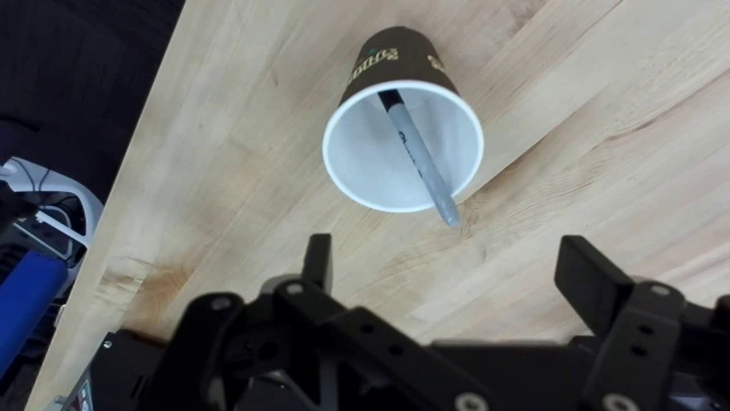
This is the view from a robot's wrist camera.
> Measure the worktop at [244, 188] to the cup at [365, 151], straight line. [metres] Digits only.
0.160
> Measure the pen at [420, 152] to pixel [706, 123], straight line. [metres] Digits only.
0.260
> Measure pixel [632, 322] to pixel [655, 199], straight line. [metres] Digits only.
0.368
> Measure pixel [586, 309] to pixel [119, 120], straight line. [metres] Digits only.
1.567
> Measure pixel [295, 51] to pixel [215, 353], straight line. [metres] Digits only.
0.259
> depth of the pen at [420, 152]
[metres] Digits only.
0.246
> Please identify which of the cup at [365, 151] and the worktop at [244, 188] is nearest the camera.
cup
